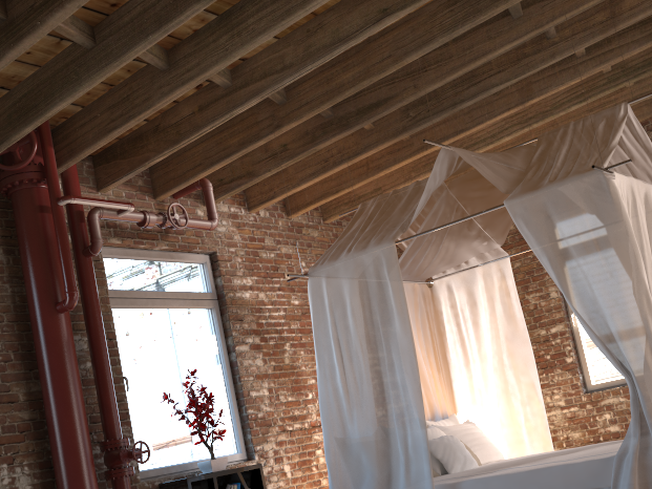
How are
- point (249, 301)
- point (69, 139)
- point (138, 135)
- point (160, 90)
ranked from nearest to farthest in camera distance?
point (160, 90)
point (69, 139)
point (138, 135)
point (249, 301)

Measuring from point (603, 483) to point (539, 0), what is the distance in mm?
3160

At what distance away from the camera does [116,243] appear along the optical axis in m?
7.07

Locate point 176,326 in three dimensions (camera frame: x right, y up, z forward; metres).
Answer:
(-1.20, -0.67, 7.42)

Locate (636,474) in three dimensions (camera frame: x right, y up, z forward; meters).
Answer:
(1.73, -1.28, 5.10)

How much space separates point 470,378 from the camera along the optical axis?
7.87 metres

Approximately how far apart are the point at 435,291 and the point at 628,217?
286 cm

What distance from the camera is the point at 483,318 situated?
7.81 metres

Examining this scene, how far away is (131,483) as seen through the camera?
6.44 metres

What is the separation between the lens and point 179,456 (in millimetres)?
7008

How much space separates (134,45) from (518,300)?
391cm

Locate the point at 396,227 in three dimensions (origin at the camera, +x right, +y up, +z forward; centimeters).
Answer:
(49, 12, 652)

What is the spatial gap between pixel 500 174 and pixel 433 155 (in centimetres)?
264

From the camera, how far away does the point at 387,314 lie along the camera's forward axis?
20.4ft

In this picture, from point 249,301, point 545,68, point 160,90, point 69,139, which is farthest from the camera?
point 249,301

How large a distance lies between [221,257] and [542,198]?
3.23m

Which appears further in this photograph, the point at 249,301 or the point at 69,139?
the point at 249,301

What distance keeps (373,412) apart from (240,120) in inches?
95.5

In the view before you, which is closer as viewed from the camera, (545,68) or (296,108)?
(296,108)

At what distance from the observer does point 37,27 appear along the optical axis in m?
4.73

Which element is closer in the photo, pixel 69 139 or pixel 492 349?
pixel 69 139

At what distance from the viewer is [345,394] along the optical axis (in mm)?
6283

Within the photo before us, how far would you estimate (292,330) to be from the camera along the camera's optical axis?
334 inches
